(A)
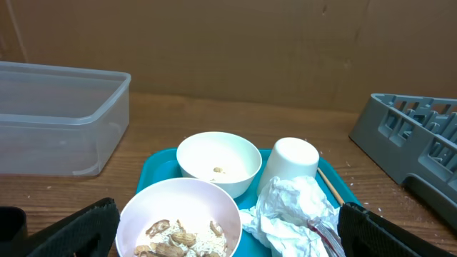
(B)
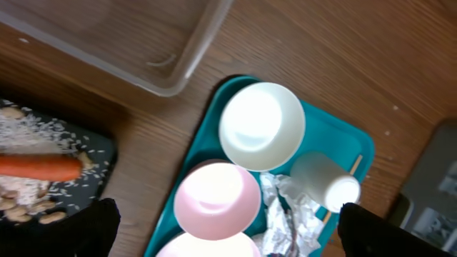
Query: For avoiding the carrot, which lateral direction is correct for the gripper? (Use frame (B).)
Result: Right.
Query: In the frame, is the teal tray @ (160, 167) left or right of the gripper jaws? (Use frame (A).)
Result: Left.
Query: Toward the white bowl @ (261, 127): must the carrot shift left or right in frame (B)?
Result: Right.
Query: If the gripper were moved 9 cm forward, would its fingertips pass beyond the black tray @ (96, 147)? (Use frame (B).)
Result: Nope.
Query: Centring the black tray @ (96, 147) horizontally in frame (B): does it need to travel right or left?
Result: Right.
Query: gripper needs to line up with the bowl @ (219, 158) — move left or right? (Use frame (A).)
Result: Left.
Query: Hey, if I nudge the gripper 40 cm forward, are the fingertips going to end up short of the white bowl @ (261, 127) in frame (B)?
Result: Nope.
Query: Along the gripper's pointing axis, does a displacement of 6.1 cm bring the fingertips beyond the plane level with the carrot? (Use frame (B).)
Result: Nope.
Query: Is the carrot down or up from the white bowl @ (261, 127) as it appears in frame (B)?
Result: Down.
